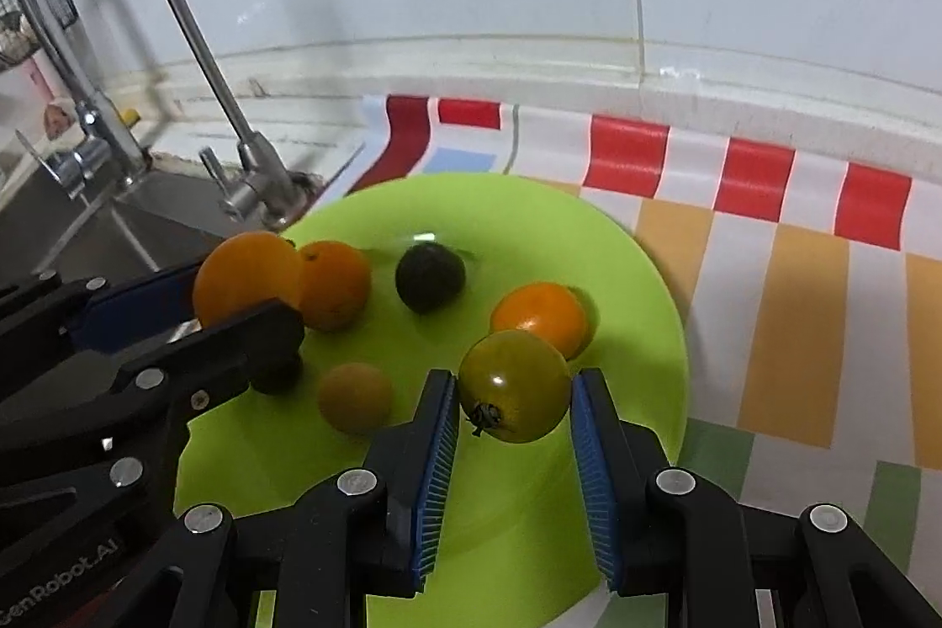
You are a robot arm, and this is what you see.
To drag the curved tap toward the centre of the photo, which way should it be pulled, right or left?
A. right
B. left

A.

Is it wrong to say the tan round fruit located at (356, 396) isn't to the right of the greenish tomato located at (513, 396)?
A. yes
B. no

B.

If both were identical tools, which would look smaller to this wrist camera, the curved tap or the greenish tomato located at (513, 396)?
A. the greenish tomato
B. the curved tap

B.

If a waterline drawn on the image rose steadily from its bottom edge, which of the dark round fruit located at (429, 279) or the curved tap would it reach last?
A. the curved tap
B. the dark round fruit

A.

If this camera image were flipped horizontally twice, which side of the dark round fruit located at (429, 279) would the curved tap be on: left or right?
A. left
B. right

A.

Would nudging the camera leftward bring the striped cloth located at (886, 306) closer to the middle of the view?
A. yes
B. no

B.

